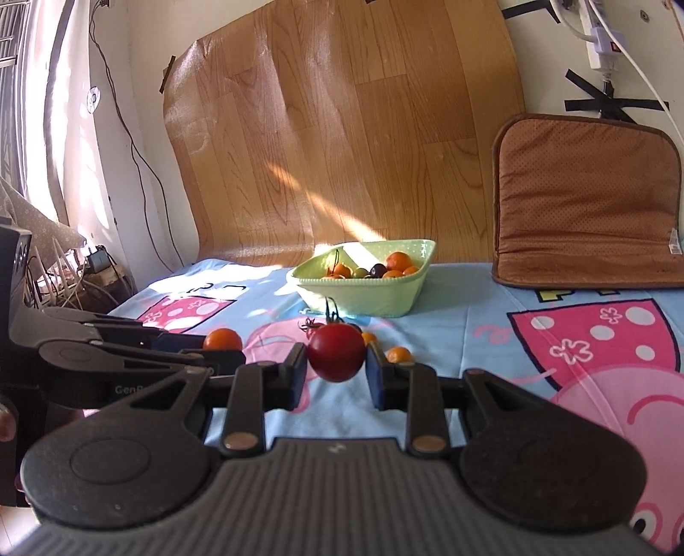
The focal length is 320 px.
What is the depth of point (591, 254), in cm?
35.8
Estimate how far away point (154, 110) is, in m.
0.609
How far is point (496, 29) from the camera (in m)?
0.303
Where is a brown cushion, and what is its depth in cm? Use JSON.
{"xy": [588, 192], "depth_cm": 33.7}
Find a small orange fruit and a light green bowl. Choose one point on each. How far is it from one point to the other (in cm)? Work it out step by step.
Small orange fruit: at (397, 261), depth ≈ 41.7 cm
Light green bowl: at (357, 296), depth ≈ 33.1 cm
Offset in the image plane ≈ 7.1 cm
Depth offset = 41.7 − 33.1 = 8.6 cm
Distance = √(offset in the image plane² + depth offset²) = √(7.1² + 8.6²) = 11.2 cm
